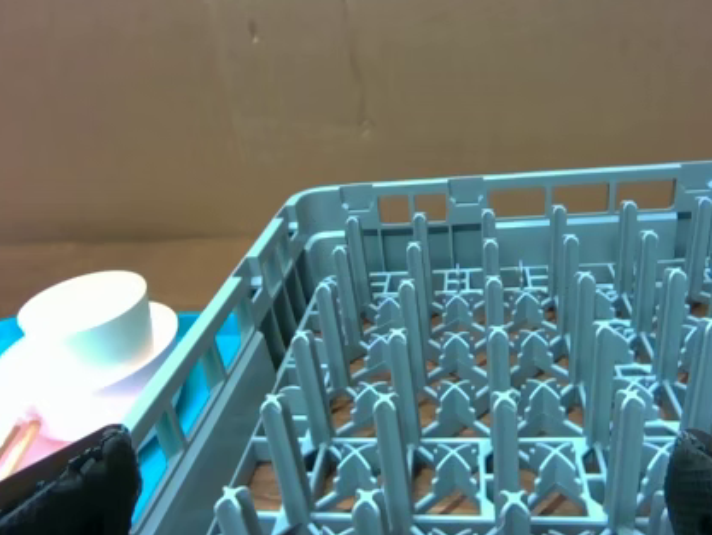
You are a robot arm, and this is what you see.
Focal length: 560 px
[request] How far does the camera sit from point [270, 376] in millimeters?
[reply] approximately 383 mm
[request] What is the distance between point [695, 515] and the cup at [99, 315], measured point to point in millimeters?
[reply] approximately 342 mm
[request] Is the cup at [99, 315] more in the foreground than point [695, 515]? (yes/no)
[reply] no
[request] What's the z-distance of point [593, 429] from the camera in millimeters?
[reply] approximately 295 mm
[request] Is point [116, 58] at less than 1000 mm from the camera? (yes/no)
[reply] yes
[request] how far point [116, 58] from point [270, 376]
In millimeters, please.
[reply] approximately 440 mm
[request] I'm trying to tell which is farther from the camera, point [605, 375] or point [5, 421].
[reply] point [5, 421]
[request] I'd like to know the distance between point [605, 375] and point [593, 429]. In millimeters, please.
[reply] approximately 36 mm
